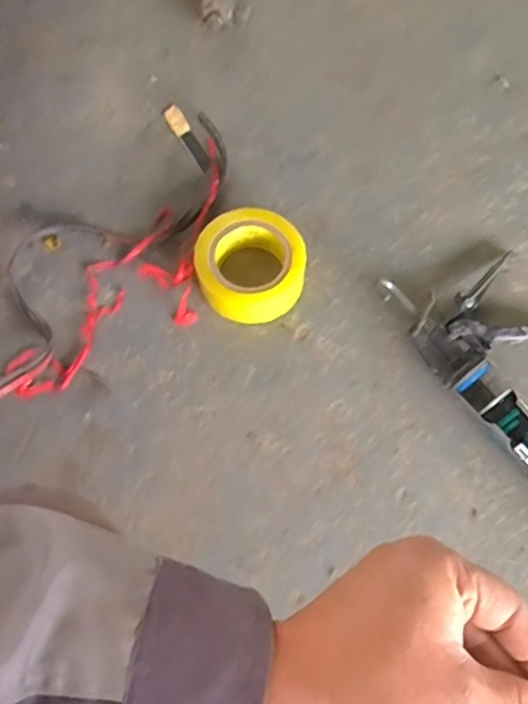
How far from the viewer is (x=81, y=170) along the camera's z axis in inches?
28.85

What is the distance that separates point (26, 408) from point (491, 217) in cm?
56.4

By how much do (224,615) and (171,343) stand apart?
456 millimetres

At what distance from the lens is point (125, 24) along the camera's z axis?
80.7cm

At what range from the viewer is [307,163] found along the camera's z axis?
74.6 cm

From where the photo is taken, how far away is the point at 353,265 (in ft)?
2.286

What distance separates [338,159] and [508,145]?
0.211 m

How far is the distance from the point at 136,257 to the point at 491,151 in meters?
0.447

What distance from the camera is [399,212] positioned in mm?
718

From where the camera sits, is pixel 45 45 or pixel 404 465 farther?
pixel 45 45

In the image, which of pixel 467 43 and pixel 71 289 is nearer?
pixel 71 289

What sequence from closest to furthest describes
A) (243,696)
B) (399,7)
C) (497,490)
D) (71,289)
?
(243,696), (497,490), (71,289), (399,7)

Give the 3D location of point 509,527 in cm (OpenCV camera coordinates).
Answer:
(24.5, 17.6, 58.4)

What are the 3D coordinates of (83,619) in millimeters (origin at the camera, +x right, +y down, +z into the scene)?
(-67, 99, 221)

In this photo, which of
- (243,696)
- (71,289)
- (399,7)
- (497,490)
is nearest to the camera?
(243,696)

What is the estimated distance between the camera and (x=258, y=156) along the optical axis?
29.21 inches

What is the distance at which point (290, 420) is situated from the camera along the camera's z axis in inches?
24.80

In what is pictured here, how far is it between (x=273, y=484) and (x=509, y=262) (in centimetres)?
37.2

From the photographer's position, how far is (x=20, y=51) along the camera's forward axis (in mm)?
800

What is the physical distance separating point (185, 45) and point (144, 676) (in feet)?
2.550

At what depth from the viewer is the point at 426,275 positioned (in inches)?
27.13

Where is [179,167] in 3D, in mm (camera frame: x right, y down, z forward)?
(-98, -215, 736)

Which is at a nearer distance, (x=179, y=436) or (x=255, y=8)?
(x=179, y=436)
